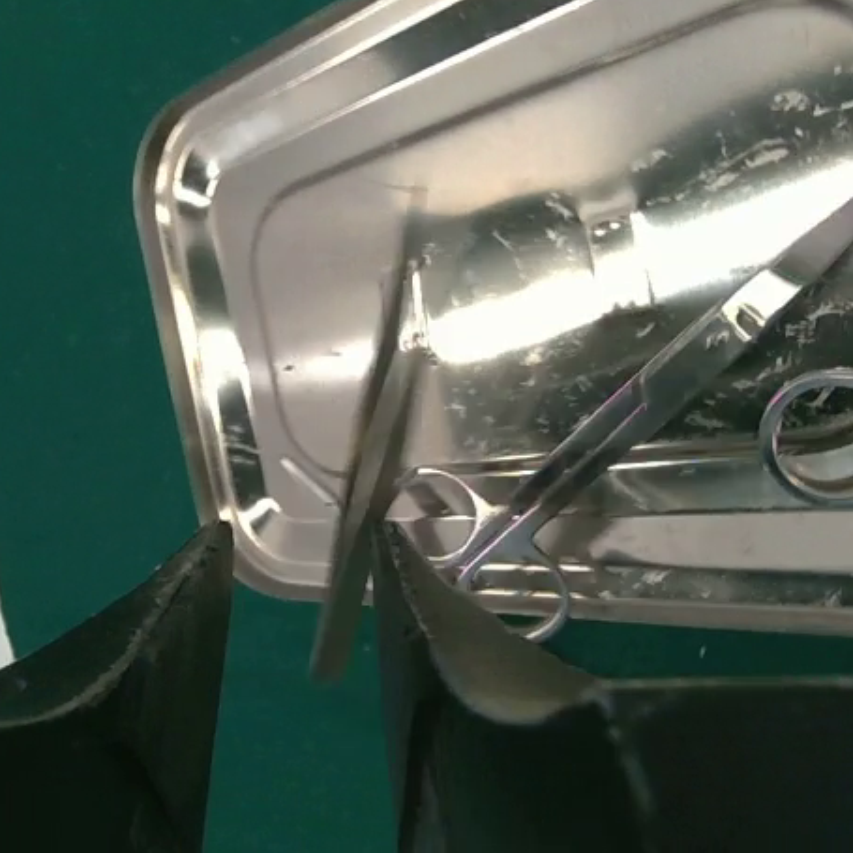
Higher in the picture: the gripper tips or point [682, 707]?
the gripper tips
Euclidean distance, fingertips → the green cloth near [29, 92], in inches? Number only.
9.7
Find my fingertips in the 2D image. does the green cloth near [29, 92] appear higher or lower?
higher
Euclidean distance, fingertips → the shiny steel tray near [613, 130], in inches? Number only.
4.4
